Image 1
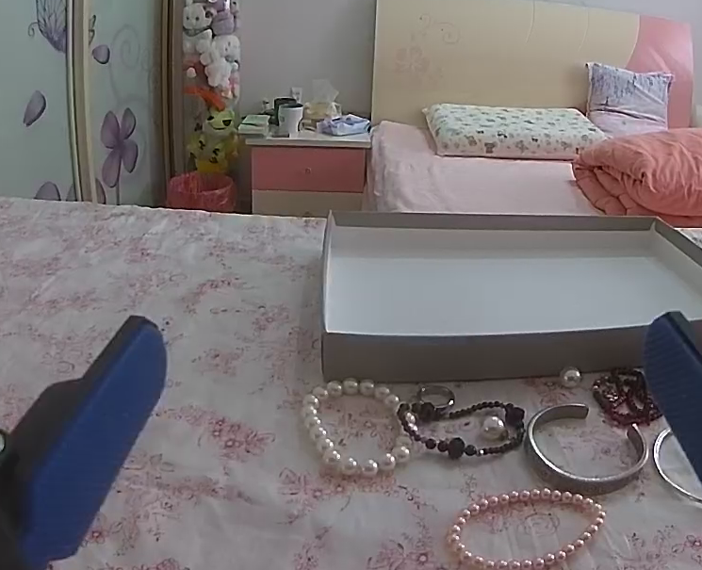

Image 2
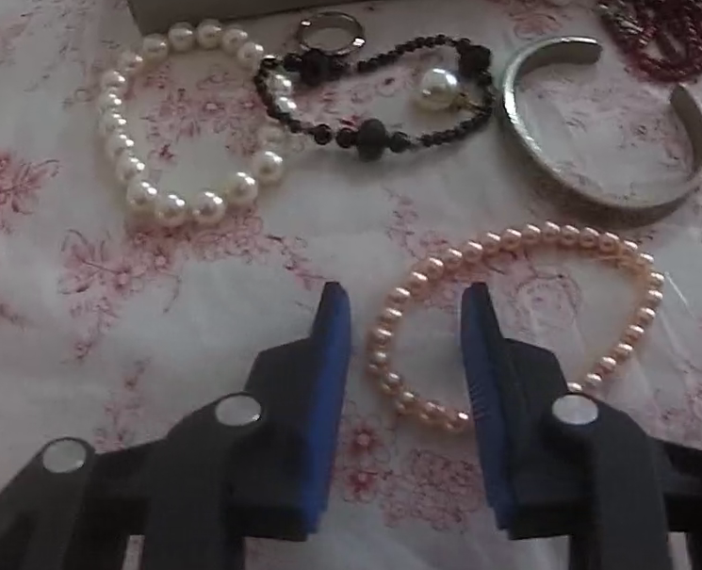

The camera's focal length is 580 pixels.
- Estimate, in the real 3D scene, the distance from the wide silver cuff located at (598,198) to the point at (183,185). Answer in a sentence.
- From the wide silver cuff located at (598,198) to the point at (183,185) it is 0.11 metres.
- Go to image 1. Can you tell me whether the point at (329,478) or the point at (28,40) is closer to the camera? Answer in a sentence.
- Comparing the point at (329,478) and the point at (28,40), the smaller distance from the camera belongs to the point at (329,478).
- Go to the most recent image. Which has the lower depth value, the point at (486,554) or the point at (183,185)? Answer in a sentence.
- Between the point at (486,554) and the point at (183,185), the one more in the foreground is the point at (486,554).
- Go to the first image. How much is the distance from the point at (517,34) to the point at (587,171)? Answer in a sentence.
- Going straight from the point at (517,34) to the point at (587,171) covers 0.86 metres.
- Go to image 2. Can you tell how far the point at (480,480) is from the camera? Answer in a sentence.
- Judging by eye, the point at (480,480) is 0.12 metres from the camera.
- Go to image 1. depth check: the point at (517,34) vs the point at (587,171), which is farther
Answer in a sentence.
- As for the point at (517,34) and the point at (587,171), the farther away is the point at (517,34).
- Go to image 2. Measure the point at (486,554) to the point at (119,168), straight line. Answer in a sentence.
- The estimated distance from the point at (119,168) to the point at (486,554) is 0.13 metres.
